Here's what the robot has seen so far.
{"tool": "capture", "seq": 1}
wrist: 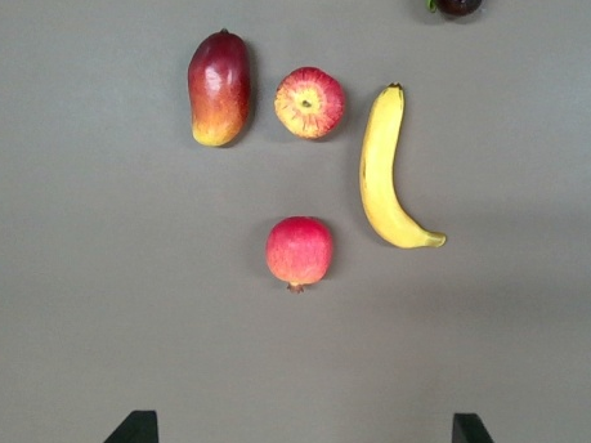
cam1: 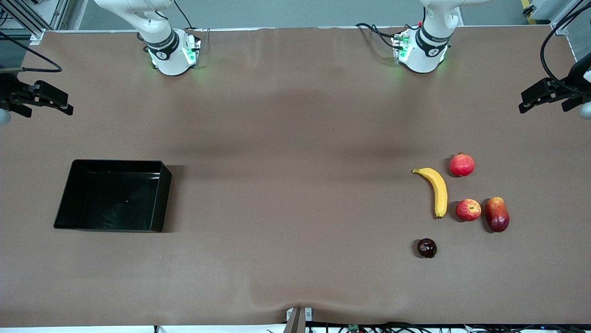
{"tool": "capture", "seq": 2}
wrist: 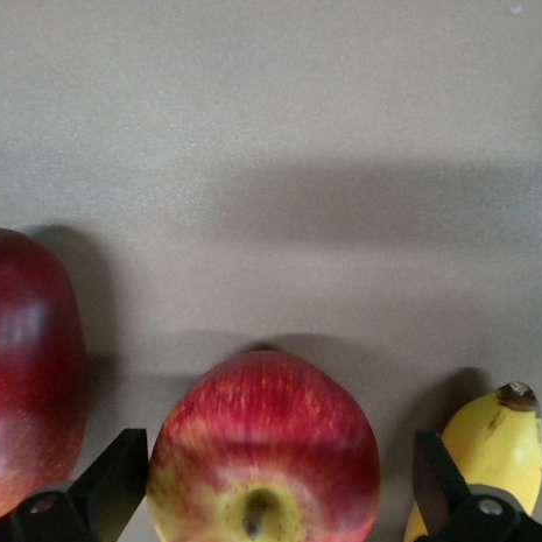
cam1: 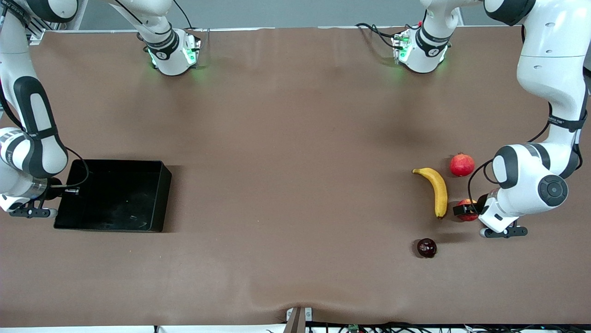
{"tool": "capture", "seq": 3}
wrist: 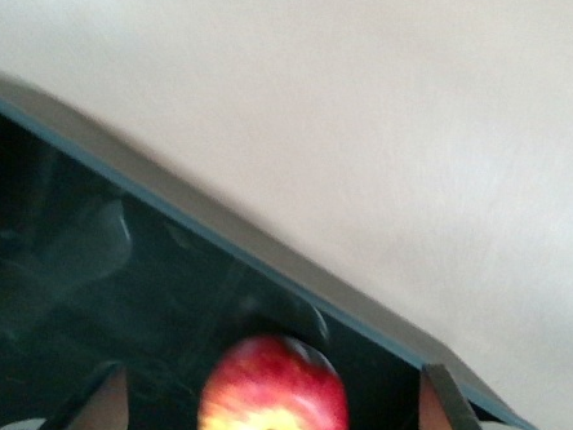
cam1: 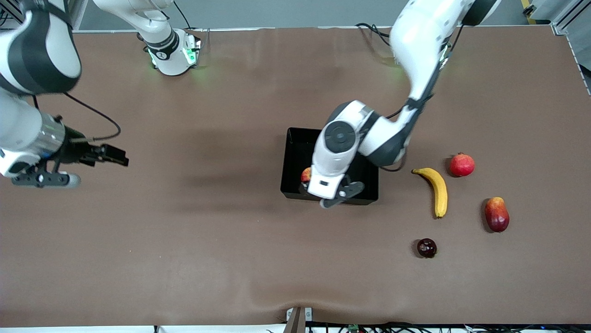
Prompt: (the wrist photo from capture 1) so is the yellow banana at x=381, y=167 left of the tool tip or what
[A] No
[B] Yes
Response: [A] No

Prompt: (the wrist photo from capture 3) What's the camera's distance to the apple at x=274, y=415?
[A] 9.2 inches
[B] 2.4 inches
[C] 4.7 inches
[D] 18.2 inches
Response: [A] 9.2 inches

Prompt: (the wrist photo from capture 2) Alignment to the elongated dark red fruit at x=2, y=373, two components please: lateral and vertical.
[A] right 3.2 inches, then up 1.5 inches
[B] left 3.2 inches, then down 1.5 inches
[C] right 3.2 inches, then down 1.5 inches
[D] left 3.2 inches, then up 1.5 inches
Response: [D] left 3.2 inches, then up 1.5 inches

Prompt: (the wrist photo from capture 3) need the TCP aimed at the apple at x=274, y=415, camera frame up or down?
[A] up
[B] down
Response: [B] down

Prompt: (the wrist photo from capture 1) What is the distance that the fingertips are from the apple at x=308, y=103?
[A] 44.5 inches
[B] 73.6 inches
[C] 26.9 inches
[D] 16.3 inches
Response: [D] 16.3 inches

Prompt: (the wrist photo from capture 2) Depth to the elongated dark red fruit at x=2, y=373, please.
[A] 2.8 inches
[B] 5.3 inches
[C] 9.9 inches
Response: [B] 5.3 inches

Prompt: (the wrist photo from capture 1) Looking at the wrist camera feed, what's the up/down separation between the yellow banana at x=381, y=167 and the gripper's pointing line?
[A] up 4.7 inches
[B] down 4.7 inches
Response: [A] up 4.7 inches

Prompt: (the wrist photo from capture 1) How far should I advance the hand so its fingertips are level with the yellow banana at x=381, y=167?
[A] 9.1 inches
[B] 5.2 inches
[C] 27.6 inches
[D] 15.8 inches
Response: [D] 15.8 inches

